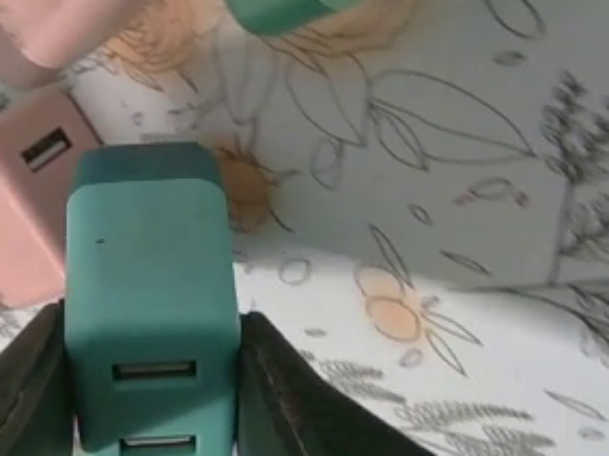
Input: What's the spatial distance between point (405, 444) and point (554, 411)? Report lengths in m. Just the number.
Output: 0.071
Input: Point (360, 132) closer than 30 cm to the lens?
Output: Yes
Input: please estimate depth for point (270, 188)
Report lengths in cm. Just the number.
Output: 15.9
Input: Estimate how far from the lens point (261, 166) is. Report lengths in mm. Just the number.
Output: 157
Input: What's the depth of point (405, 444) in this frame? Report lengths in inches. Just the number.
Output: 3.5
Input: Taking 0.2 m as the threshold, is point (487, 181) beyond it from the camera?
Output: No
